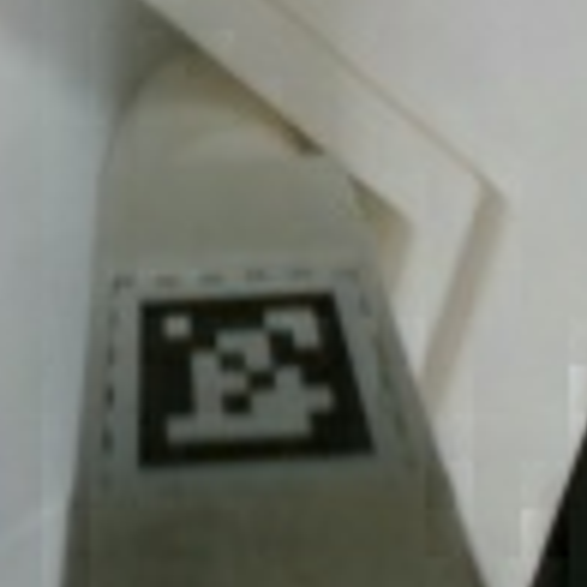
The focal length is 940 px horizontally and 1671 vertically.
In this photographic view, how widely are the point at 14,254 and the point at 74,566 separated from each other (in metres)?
0.09

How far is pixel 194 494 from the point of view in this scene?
0.07m

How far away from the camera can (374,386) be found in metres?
0.08

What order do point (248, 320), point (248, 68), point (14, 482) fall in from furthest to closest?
point (14, 482)
point (248, 68)
point (248, 320)

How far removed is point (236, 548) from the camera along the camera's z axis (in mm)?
68

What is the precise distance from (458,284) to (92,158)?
0.183ft

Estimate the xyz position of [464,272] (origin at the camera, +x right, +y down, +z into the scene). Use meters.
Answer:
(0.023, -0.002, 0.133)

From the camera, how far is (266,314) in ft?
0.29

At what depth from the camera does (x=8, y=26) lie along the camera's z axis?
138mm

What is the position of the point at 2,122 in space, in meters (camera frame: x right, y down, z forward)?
(-0.044, -0.015, 0.141)

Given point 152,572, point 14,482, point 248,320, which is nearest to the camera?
point 152,572

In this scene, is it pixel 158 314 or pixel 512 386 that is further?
pixel 512 386

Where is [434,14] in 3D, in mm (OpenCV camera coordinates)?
(18, -20, 124)

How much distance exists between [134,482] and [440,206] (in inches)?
2.68

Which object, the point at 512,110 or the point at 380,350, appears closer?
the point at 380,350

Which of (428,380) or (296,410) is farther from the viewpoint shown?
(428,380)

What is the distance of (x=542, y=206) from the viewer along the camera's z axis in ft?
0.44

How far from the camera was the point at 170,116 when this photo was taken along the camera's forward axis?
0.400 feet

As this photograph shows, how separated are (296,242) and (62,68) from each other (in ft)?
0.19

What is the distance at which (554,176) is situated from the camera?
0.13 m

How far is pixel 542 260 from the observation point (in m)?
0.14

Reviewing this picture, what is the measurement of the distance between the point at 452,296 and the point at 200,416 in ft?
0.21
